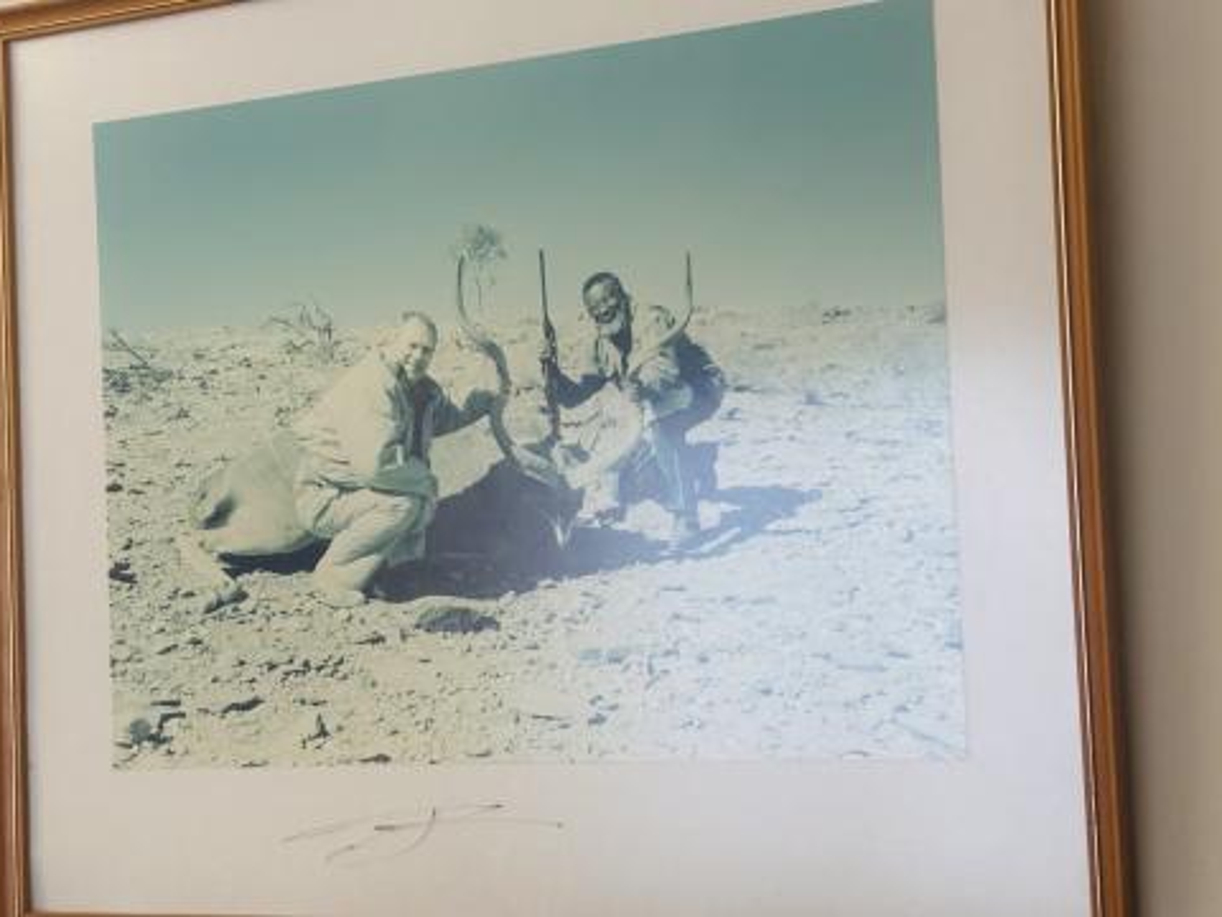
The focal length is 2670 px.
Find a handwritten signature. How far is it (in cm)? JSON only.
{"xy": [408, 831], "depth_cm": 105.4}
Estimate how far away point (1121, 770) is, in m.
0.96
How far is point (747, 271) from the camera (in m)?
1.02
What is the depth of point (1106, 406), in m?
0.97
